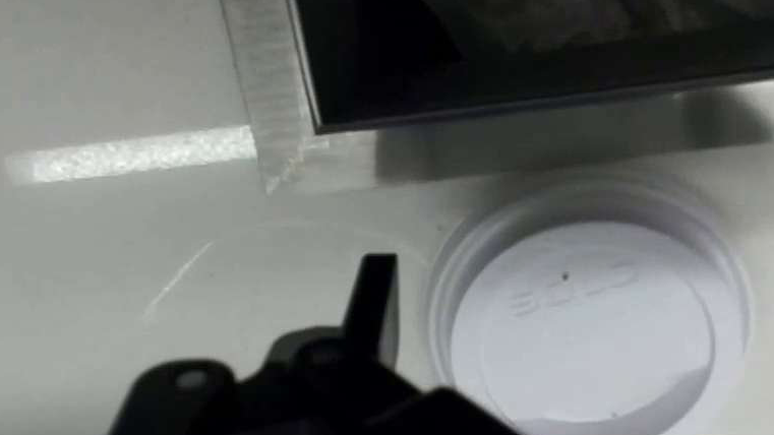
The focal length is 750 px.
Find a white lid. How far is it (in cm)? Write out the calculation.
Location: (594, 333)
Edge pixels: (433, 325), (749, 303)
Span in the image = √((749 − 433)² + (325 − 303)²) = 317 px
Real span ≈ 8.8 cm
Distance from the camera = focal length × real span ÷ span in the image = 750 × 8.8 ÷ 317 = 20.8 cm
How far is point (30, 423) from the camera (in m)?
0.234
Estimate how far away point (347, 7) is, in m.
0.238
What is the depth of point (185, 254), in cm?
21.1
